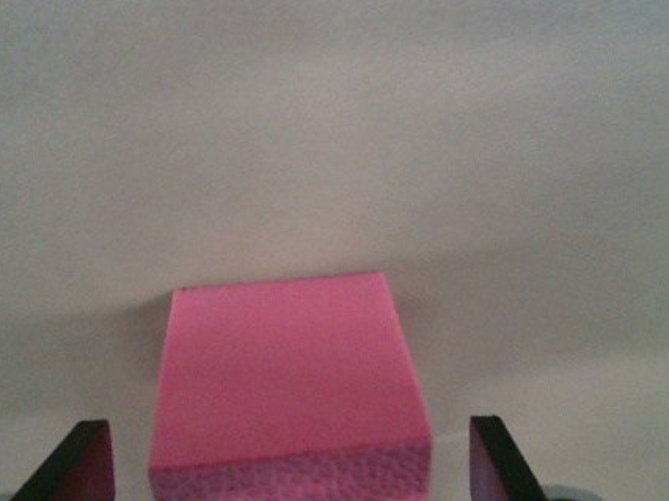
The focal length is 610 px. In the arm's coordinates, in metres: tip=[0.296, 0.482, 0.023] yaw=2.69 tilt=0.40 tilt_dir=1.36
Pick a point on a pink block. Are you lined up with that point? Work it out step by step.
Pink block: pixel (289, 465)
Where the gripper would land: (293, 426)
Offset right in the image: about -0.002 m
Offset up in the image: about 0.024 m, after correcting for the viewing angle (in raw pixels, the point is below the landing spot)
Image right, in the arm's axes = (cos(yaw), sin(yaw)) = (cos(2.69), sin(2.69)) = (-0.900, 0.436)
Image up, in the arm's axes = (-sin(yaw), cos(yaw)) = (-0.436, -0.900)
Move = offset right * image right + offset up * image up = -0.002 * (-0.900, 0.436) + 0.024 * (-0.436, -0.900) = (-0.009, -0.022) m
Goal = tip + move = (0.296, 0.482) + (-0.009, -0.022) = (0.287, 0.460) m
Distance to move = sqrt((-0.009)^2 + (-0.022)^2) = 0.024 m
Lined up (within 0.02 m)? 0.024 >= 0.02, so no
